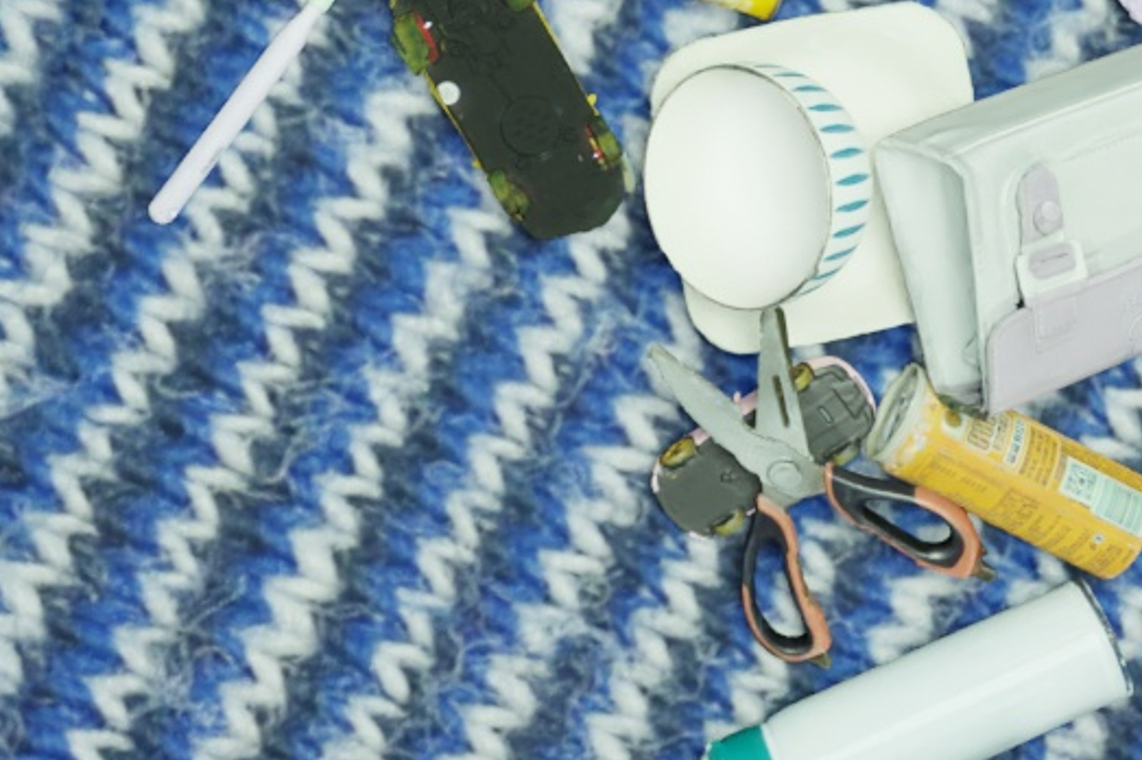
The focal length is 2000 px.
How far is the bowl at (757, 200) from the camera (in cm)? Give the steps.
Edge pixels: (757, 62), (757, 309)
Physical span across the line of sight: about 11.7 cm
Apparent span = 309 - 62 = 247 px
Distance = focal length * physical span / apparent span = 2000 * 11.7 / 247 = 94.7 cm
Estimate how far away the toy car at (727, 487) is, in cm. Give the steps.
Edge pixels: (661, 511), (865, 386)
Physical span across the line of sight: about 12.2 cm
Apparent span = sqrt((865 - 661)^2 + (511 - 386)^2) = 239 px
Distance = focal length * physical span / apparent span = 2000 * 12.2 / 239 = 102.1 cm
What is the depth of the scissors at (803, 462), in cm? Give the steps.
Edge pixels: (771, 307), (964, 579)
Physical span across the line of sight: about 16.6 cm
Apparent span = sqrt((964 - 771)^2 + (579 - 307)^2) = 334 px
Distance = focal length * physical span / apparent span = 2000 * 16.6 / 334 = 99.4 cm
